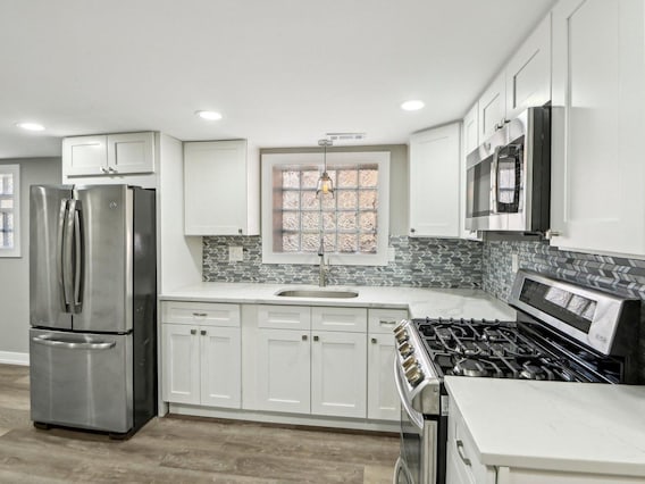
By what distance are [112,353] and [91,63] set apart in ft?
5.83

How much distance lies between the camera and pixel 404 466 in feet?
5.18

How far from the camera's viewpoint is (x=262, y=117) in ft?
7.62

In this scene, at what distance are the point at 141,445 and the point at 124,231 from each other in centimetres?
140

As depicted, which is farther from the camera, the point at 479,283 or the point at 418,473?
the point at 479,283

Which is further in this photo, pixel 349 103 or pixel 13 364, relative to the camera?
pixel 13 364

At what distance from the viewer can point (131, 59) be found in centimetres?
154

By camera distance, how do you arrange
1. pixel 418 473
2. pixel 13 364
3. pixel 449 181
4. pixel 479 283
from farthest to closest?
pixel 13 364 → pixel 479 283 → pixel 449 181 → pixel 418 473

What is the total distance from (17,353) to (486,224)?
469 centimetres

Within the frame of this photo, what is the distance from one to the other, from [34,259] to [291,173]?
2.01 meters

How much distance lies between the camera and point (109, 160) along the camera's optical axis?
2705 mm

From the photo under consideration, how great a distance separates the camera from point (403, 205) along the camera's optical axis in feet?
9.99

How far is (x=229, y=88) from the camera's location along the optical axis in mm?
1843

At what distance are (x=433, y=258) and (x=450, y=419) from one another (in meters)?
1.94

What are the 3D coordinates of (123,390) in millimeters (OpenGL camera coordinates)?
(-1329, -989, -2397)

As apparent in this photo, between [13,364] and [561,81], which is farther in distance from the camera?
[13,364]

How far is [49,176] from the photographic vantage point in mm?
3638

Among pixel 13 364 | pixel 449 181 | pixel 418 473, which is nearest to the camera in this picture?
pixel 418 473

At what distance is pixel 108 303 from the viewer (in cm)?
239

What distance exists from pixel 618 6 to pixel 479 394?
1026 millimetres

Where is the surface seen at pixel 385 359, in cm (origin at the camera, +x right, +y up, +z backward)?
(43, -79, -240)

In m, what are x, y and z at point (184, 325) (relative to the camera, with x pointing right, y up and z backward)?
(-1.02, -0.62, -2.64)

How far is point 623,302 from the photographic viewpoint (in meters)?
1.06
